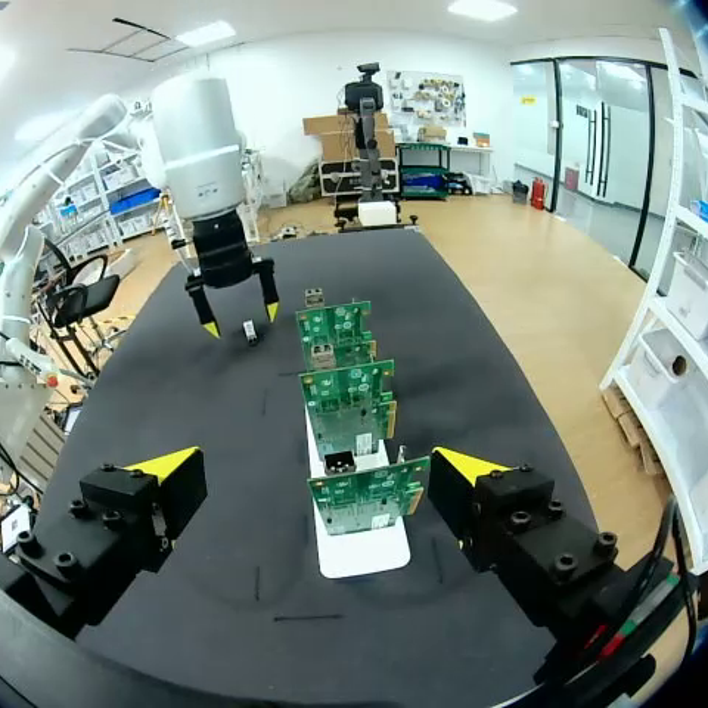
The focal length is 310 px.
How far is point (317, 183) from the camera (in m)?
3.40
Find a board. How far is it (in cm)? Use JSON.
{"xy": [350, 401], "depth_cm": 23.1}
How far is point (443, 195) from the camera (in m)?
3.36
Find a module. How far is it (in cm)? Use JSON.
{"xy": [337, 338], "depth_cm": 28.3}
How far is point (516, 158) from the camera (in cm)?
340.5
